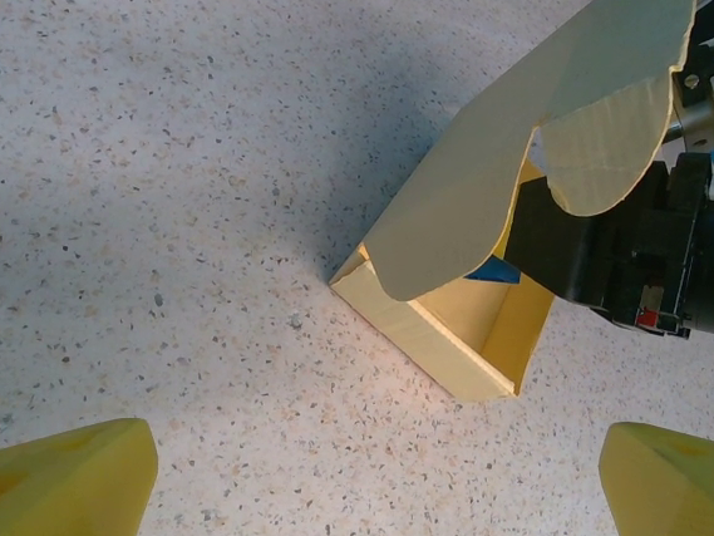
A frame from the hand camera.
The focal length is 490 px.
The camera is separated from point (693,509) by 6.6 centimeters.
The distance from the camera to point (623,520) is 8.5 centimeters.
Point (387,380) lies at roughly 25.7 centimeters from the camera.
Point (387,380) and point (693,509) sit about 19.5 centimeters from each other.
Comparing point (673,444) with point (197,148), the nearer to the camera is point (673,444).
Point (171,290) lies at roughly 21.7 centimeters from the camera.
Along the camera's viewing axis, point (142,143) is 23.4 centimeters out.
